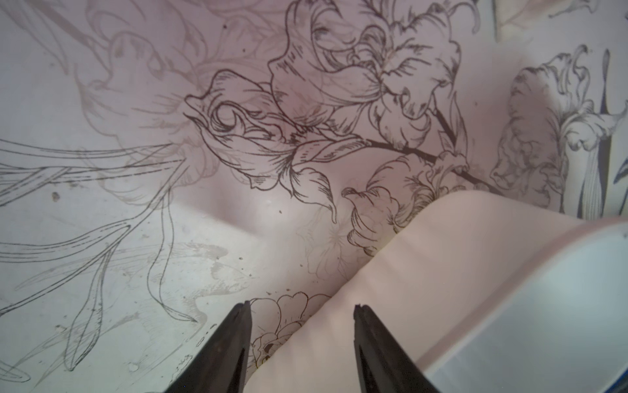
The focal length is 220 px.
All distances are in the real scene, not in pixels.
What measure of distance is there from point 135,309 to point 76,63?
0.368 ft

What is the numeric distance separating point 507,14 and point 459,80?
0.033 metres

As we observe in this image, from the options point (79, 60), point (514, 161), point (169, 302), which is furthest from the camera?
point (514, 161)

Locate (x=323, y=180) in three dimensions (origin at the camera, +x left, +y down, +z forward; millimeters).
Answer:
(-10, -6, 118)

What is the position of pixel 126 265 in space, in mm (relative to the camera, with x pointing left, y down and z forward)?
(90, 34, 111)

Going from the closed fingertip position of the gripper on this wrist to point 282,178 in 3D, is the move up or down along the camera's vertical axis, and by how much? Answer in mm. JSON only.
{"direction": "up", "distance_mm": 57}

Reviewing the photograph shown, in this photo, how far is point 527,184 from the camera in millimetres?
155

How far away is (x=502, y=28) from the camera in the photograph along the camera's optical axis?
11.1 cm

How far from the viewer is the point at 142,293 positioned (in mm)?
118

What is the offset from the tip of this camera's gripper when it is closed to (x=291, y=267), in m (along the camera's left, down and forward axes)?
(0.008, -0.008, 0.037)

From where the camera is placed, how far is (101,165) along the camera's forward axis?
0.094 meters

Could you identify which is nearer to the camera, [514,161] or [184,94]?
[184,94]

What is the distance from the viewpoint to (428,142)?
0.125 meters

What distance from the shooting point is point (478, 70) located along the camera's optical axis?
117mm

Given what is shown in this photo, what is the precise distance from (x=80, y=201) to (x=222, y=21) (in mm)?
94

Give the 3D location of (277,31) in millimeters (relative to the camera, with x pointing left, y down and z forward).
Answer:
(11, -62, 91)

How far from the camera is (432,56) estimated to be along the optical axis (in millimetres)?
109

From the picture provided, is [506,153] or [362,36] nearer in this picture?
[362,36]

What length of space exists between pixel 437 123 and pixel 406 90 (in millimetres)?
27

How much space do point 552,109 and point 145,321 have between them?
0.271 metres

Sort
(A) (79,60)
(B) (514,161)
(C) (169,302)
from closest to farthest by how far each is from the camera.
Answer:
(A) (79,60) → (C) (169,302) → (B) (514,161)

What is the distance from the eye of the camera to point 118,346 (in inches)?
4.96

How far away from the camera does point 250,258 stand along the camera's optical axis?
125mm

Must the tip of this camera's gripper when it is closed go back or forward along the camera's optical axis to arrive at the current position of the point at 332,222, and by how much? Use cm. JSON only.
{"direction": "forward", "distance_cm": 3.3}

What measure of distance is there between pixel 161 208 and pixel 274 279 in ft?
0.232

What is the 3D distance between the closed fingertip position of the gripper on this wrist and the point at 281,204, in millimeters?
52

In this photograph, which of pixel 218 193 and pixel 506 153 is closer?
pixel 218 193
